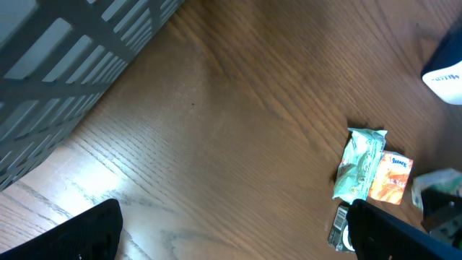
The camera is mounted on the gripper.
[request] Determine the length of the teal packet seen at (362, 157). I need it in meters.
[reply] 0.109 m
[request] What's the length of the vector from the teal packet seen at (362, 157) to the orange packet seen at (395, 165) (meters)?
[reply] 0.064 m
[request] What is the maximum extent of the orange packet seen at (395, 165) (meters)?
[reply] 0.075 m
